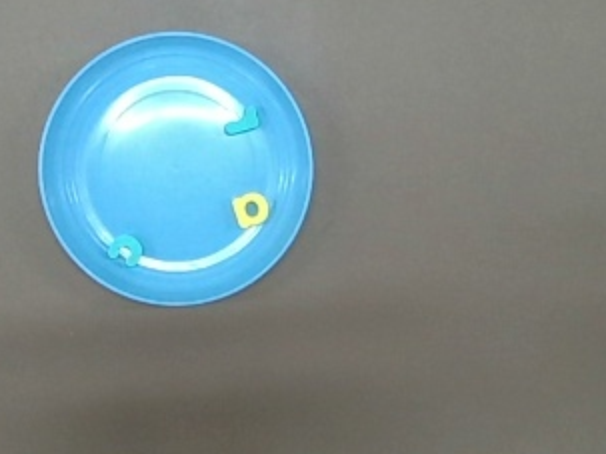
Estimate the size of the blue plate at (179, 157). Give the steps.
Physical size ≈ 19.7 cm
Opposite edges: (79, 265), (271, 73)
Size in pixels = √((271 − 79)² + (265 − 73)²) = 272 px
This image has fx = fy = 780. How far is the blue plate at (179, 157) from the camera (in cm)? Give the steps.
Distance from the camera = focal length × physical size ÷ size in pixels = 780 × 19.7 ÷ 272 = 56.5 cm
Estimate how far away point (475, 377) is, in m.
0.596
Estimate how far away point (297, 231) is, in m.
0.566
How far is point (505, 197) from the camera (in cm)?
58.9
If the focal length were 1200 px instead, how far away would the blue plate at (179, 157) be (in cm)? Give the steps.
Distance from the camera = focal length × physical size ÷ size in pixels = 1200 × 19.7 ÷ 272 = 86.9 cm
